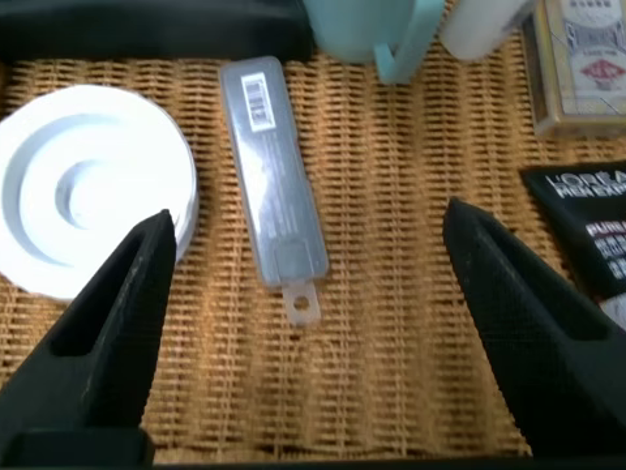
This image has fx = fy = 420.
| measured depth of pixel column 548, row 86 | 24.4 centimetres. |
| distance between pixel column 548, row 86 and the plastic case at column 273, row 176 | 16.2 centimetres. |
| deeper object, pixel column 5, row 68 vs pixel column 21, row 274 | Pixel column 5, row 68. |
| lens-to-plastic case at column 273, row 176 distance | 21.6 centimetres. |
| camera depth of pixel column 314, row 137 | 24.1 centimetres. |
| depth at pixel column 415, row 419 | 21.3 centimetres. |
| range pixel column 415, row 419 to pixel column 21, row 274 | 19.8 centimetres. |
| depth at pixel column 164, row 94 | 23.7 centimetres. |
